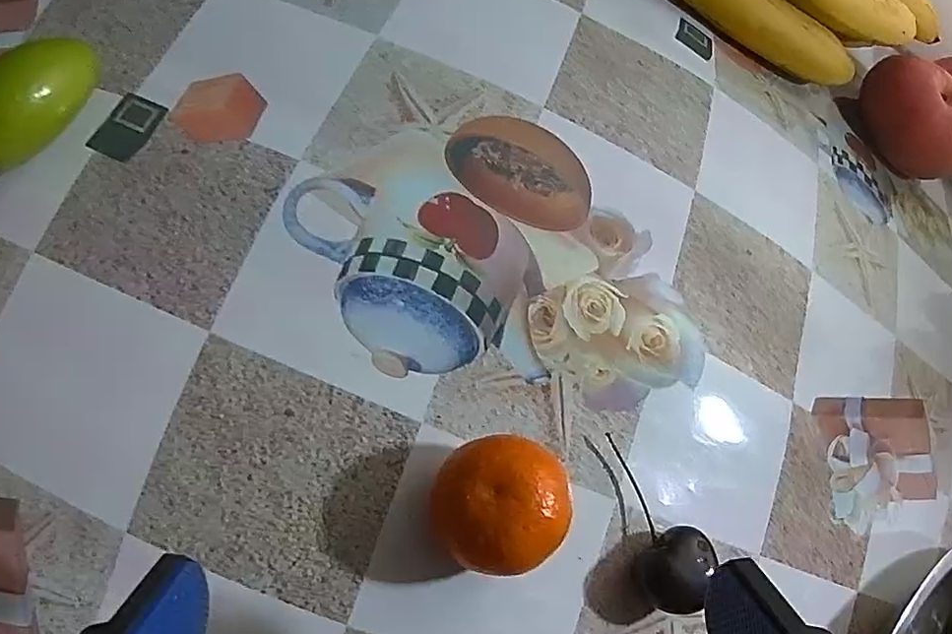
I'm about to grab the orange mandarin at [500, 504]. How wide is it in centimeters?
3.7
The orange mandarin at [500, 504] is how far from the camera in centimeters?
14.4
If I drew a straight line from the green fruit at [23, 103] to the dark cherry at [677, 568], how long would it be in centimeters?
24.2
